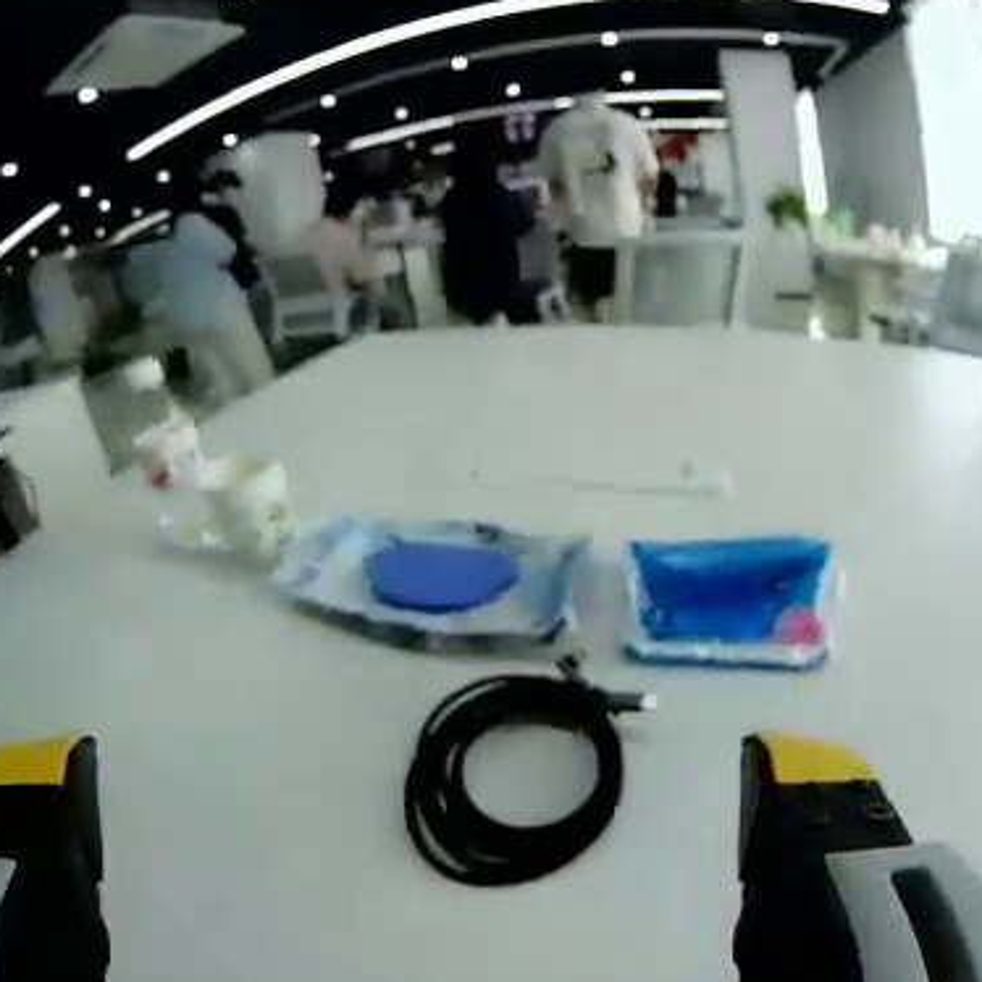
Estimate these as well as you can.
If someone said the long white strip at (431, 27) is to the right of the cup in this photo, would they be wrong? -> no
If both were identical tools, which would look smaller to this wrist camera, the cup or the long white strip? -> the long white strip
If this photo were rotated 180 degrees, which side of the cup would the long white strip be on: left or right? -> left
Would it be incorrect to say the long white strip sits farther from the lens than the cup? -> no
